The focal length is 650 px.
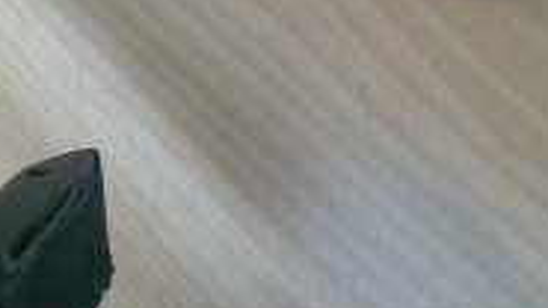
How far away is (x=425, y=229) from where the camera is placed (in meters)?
0.15

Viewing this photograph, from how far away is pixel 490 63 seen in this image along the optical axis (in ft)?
0.57

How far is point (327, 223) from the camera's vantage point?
14.7 centimetres

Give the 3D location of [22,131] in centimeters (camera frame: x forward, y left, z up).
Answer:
(13.6, 5.3, 0.5)

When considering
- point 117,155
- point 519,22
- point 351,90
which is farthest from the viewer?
point 519,22

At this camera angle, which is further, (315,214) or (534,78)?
(534,78)

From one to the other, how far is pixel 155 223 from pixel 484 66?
98 mm

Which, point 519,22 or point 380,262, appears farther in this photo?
point 519,22

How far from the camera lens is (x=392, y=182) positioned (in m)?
0.15

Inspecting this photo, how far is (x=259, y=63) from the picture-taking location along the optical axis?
0.513ft

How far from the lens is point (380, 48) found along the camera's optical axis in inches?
6.59

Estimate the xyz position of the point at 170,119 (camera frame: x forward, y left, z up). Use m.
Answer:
(0.145, 0.023, 0.008)

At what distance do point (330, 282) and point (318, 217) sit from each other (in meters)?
0.01

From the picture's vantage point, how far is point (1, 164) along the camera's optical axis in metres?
0.13

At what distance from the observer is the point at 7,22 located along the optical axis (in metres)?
0.14

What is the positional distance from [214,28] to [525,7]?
0.09m

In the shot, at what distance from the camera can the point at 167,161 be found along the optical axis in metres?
0.14

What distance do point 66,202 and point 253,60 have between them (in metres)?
0.08

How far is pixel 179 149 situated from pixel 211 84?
0.02m

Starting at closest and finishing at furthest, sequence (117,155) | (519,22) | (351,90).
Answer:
(117,155) → (351,90) → (519,22)

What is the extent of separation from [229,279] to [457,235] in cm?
5.7

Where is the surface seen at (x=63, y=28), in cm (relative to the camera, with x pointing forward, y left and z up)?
(14.6, 4.8, 2.9)
